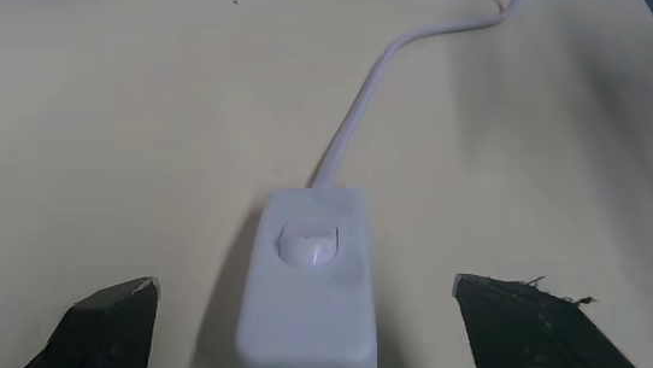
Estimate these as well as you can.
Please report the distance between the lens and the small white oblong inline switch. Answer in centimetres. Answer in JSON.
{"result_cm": 10.1}
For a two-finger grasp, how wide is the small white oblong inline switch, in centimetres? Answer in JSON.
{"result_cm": 1.3}
